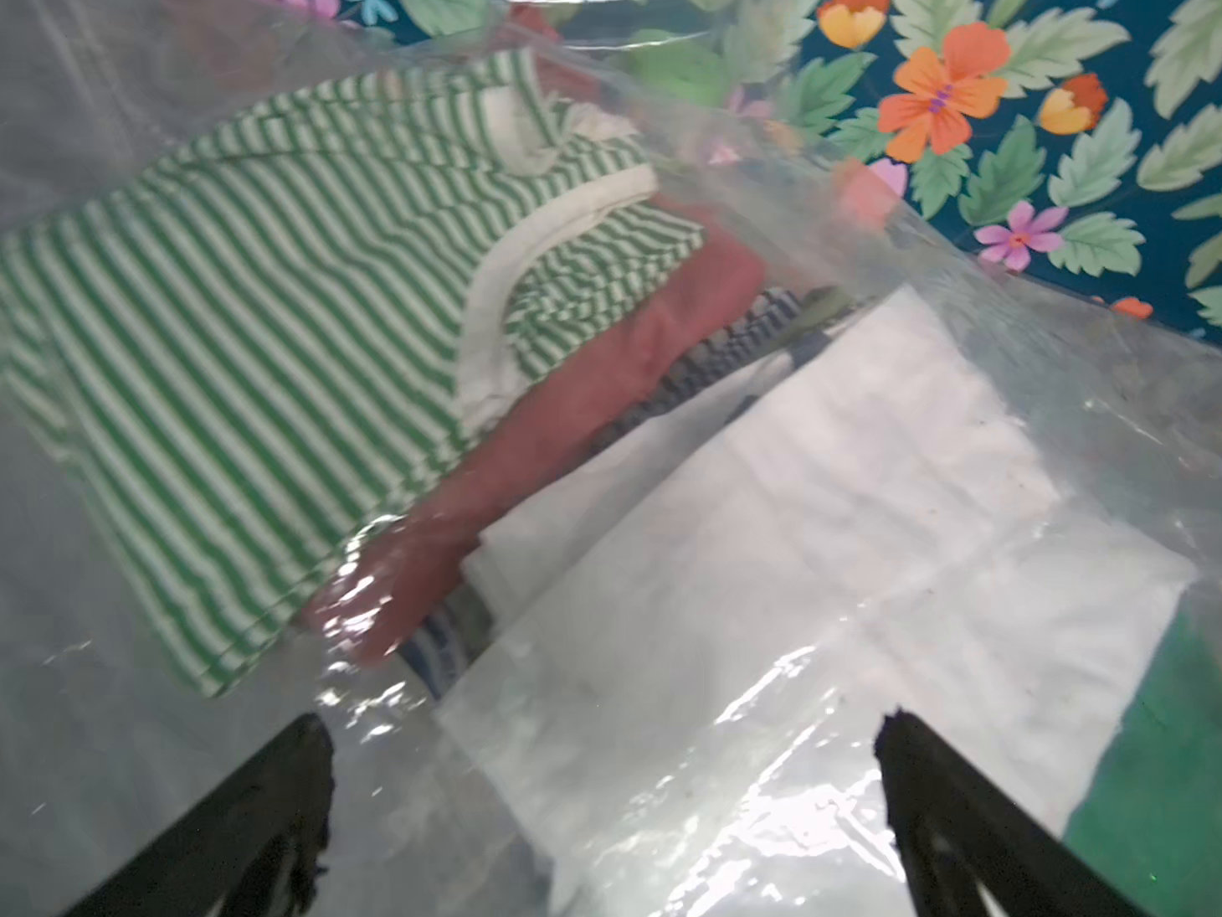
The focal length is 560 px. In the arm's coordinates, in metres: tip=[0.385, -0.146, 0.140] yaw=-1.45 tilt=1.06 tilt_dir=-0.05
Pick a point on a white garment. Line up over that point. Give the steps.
White garment: pixel (863, 561)
Where the gripper would land: (538, 764)
Offset right in the image ~ 0.103 m
Offset up in the image ~ 0.056 m
Image right, in the arm's axes = (cos(yaw), sin(yaw)) = (cos(-1.45), sin(-1.45)) = (0.121, -0.993)
Image up, in the arm's axes = (-sin(yaw), cos(yaw)) = (0.993, 0.121)
Move = offset right * image right + offset up * image up = 0.103 * (0.121, -0.993) + 0.056 * (0.993, 0.121) = (0.068, -0.096) m
New position = tip + move = (0.385, -0.146) + (0.068, -0.096) = (0.453, -0.242) m
Distance to move = sqrt(0.068**2 + (-0.096)**2) = 0.118 m
Already lined up (within 0.02 m)? 0.118 >= 0.02, so no
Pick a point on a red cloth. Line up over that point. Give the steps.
Red cloth: pixel (612, 373)
Where the gripper would land: (538, 764)
Offset right in the image ~ 0.018 m
Offset up in the image ~ 0.129 m
Image right, in the arm's axes = (cos(yaw), sin(yaw)) = (cos(-1.45), sin(-1.45)) = (0.121, -0.993)
Image up, in the arm's axes = (-sin(yaw), cos(yaw)) = (0.993, 0.121)
Move = offset right * image right + offset up * image up = 0.018 * (0.121, -0.993) + 0.129 * (0.993, 0.121) = (0.130, -0.002) m
New position = tip + move = (0.385, -0.146) + (0.130, -0.002) = (0.515, -0.148) m
Distance to move = sqrt(0.130**2 + (-0.002)**2) = 0.130 m
Already lined up (within 0.02 m)? 0.130 >= 0.02, so no
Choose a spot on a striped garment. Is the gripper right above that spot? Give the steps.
Striped garment: pixel (260, 334)
Where the gripper would land: (538, 764)
Offset right in the image ~ -0.113 m
Offset up in the image ~ 0.126 m
Image right, in the arm's axes = (cos(yaw), sin(yaw)) = (cos(-1.45), sin(-1.45)) = (0.121, -0.993)
Image up, in the arm's axes = (-sin(yaw), cos(yaw)) = (0.993, 0.121)
Move = offset right * image right + offset up * image up = -0.113 * (0.121, -0.993) + 0.126 * (0.993, 0.121) = (0.111, 0.127) m
New position = tip + move = (0.385, -0.146) + (0.111, 0.127) = (0.496, -0.019) m
Distance to move = sqrt(0.111**2 + 0.127**2) = 0.169 m
Lined up (within 0.02 m)? 0.169 >= 0.02, so no
